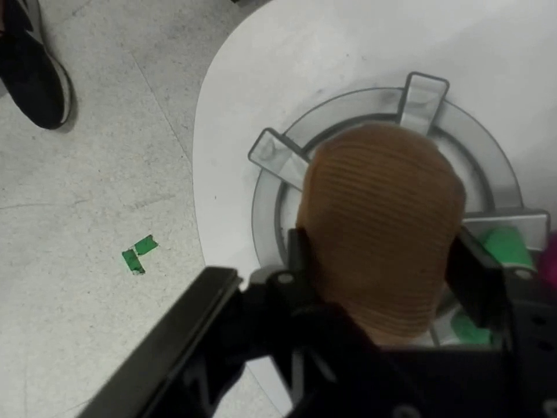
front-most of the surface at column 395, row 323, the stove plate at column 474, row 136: the surface at column 395, row 323
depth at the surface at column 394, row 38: 20.5 centimeters
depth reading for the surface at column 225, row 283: 11.8 centimeters
